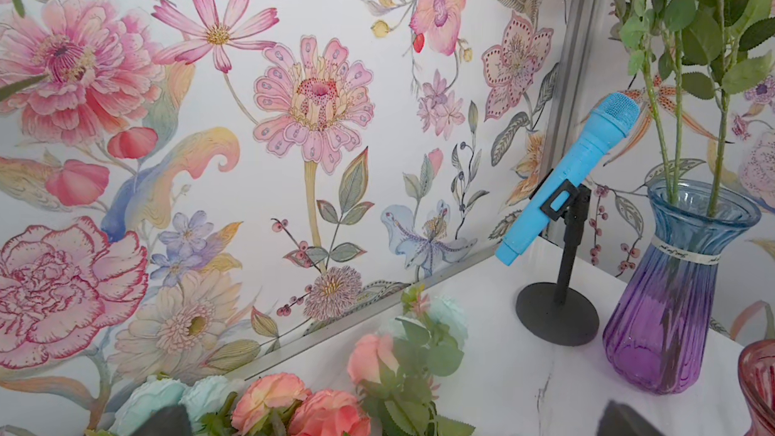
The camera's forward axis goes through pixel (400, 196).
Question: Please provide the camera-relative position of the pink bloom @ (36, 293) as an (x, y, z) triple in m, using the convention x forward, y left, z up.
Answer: [0.371, 0.317, -0.084]

